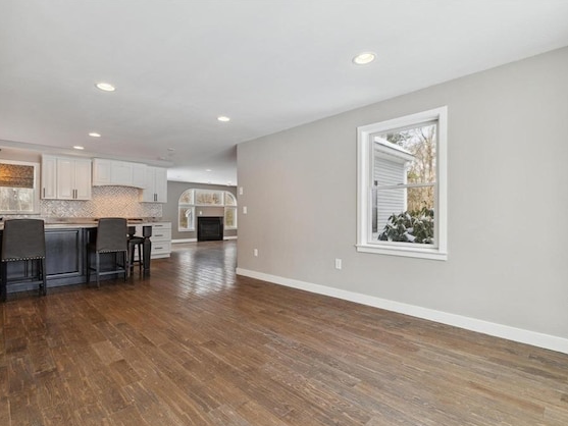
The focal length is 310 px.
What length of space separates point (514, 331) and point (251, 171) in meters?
4.10

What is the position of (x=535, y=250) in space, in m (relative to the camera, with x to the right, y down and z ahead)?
(2.10, 0.31, 2.65)

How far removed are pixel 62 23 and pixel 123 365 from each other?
2.45 m

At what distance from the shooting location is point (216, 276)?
17.5ft

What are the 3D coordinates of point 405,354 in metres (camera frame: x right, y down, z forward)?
(0.95, 1.11, 2.45)

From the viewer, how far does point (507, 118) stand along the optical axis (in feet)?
9.16

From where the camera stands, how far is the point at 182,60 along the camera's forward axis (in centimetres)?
265

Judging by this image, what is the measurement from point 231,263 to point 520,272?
5219 millimetres

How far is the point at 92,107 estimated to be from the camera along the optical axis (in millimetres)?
3775

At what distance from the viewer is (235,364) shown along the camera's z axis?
222cm

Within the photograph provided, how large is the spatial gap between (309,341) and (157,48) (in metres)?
2.73

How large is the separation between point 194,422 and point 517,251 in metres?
2.85

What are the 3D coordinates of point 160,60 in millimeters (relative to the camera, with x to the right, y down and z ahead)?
(-1073, -1321, 2639)

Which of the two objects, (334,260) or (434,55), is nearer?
(434,55)

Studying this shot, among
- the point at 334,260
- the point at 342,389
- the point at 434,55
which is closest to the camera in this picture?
the point at 342,389

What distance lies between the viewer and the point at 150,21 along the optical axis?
2.10 m

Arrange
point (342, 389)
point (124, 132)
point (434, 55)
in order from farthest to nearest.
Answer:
point (124, 132)
point (434, 55)
point (342, 389)

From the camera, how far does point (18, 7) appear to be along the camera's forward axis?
6.31 feet

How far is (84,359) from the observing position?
225cm

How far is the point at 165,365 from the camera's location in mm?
2182

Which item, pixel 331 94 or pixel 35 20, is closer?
pixel 35 20

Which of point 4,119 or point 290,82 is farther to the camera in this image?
point 4,119

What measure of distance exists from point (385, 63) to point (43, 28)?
2672 millimetres
